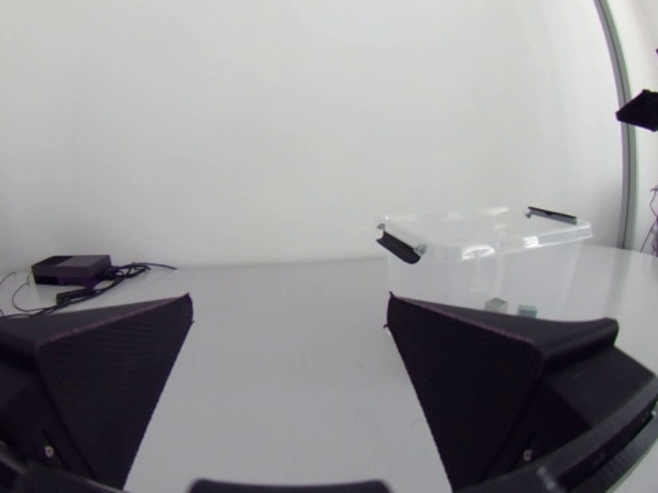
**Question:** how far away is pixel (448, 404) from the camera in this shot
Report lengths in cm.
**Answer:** approximately 7.8 cm

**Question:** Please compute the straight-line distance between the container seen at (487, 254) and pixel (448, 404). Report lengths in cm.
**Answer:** approximately 22.8 cm

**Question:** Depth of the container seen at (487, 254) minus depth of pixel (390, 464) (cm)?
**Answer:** approximately 4.3 cm

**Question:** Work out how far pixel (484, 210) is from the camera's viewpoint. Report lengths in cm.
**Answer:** approximately 46.9 cm

